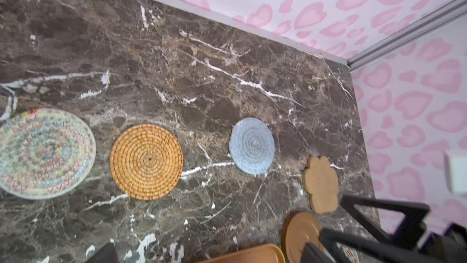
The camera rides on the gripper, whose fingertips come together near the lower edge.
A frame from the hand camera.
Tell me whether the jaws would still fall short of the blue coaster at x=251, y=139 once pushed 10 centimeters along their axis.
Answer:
Yep
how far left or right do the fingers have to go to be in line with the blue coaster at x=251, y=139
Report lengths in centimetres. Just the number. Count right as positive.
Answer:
+9.1
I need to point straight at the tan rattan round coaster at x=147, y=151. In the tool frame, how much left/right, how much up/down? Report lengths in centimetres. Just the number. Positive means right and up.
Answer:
[-8.8, -5.1]
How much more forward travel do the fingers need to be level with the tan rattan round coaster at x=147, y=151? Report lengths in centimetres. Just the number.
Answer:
19.5
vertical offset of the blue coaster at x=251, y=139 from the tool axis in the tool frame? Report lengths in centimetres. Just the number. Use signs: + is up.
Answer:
-7.3
